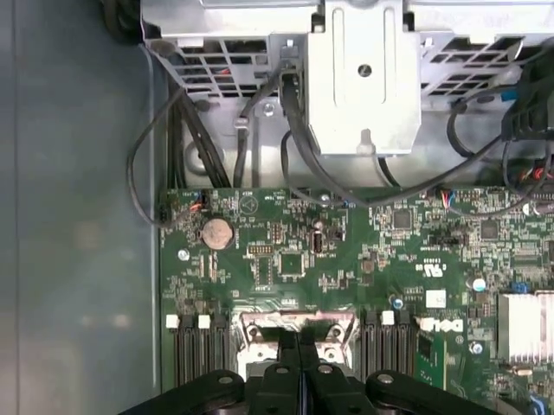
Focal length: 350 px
Behind the spot at pixel (x=108, y=398), at a greater camera distance, sits the spot at pixel (x=358, y=308), by 0.06 m.
The distance between the lens and the spot at pixel (x=148, y=379) is 0.22 m.
The camera is separated from the spot at pixel (x=351, y=271) by 0.23 m.
The spot at pixel (x=27, y=266) appears at a camera distance of 0.11 m.
The spot at pixel (x=99, y=226) sits 0.16 m from the camera.
The camera is separated from the spot at pixel (x=421, y=272) by 0.23 m.
